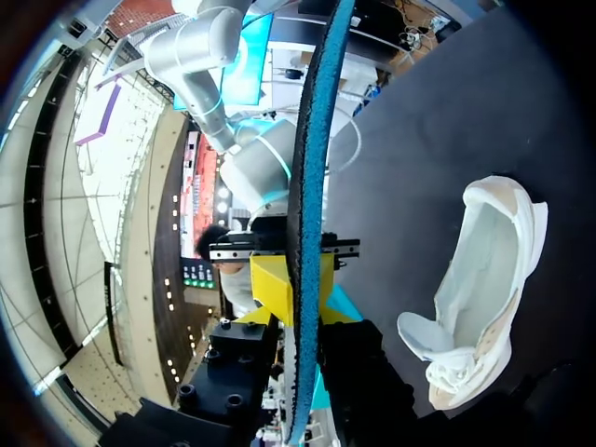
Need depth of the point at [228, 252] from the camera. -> around 0.166 m
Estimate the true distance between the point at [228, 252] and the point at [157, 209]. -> around 6.410 m
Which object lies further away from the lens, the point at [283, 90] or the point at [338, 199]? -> the point at [283, 90]
